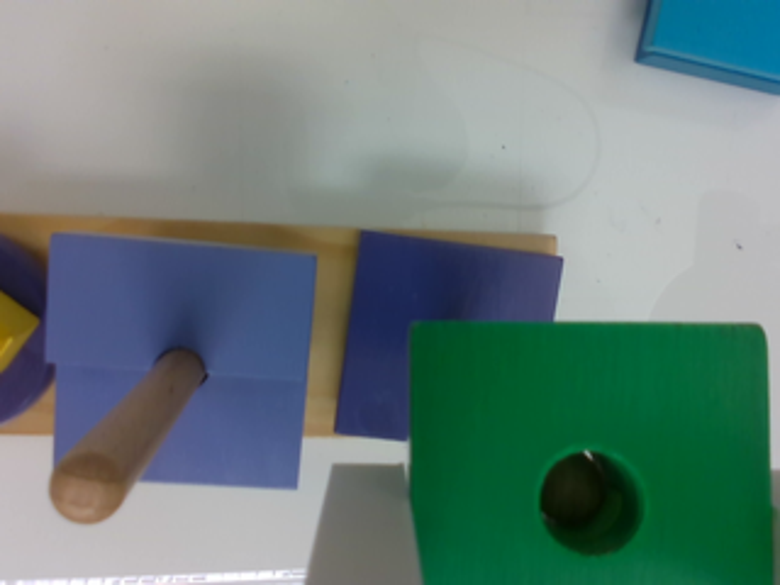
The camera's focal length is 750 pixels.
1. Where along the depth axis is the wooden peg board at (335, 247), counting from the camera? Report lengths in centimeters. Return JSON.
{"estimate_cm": 29.6}
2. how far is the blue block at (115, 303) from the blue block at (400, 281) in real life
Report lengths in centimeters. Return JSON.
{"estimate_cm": 10.7}
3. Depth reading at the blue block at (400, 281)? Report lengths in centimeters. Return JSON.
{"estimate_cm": 28.5}
